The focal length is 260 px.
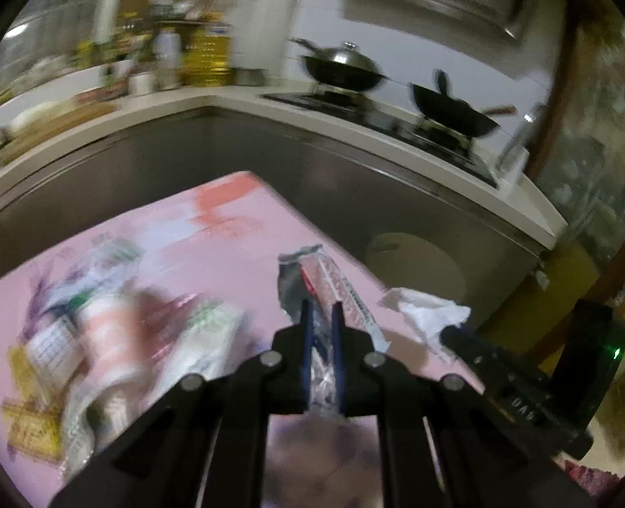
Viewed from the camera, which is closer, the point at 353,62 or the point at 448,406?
the point at 448,406

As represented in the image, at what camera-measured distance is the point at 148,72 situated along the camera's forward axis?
61.0 cm

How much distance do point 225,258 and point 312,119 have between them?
1.465 feet

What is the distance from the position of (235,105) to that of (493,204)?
76.9cm

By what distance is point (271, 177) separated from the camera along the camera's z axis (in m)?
0.761

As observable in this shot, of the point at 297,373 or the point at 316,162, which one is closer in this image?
the point at 297,373

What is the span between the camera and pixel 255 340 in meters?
0.269

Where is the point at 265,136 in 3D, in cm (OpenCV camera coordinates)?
(-14.0, -34.5, 68.9)

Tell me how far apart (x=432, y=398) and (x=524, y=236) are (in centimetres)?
67.0

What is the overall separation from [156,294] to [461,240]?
0.673m

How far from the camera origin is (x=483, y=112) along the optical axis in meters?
0.496

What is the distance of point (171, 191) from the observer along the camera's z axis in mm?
757

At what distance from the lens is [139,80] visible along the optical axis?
1.915 ft

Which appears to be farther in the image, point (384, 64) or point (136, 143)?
point (384, 64)

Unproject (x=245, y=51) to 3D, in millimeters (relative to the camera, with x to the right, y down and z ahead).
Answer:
(-339, -986, 929)

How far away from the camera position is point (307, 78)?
3.313 feet

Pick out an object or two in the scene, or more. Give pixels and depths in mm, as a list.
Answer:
- red-and-white snack wrapper (329, 279): 159 mm
- tissue (424, 316): 201 mm
- pink tabletop (234, 221): 402 mm

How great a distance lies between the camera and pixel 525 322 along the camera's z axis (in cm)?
50.5
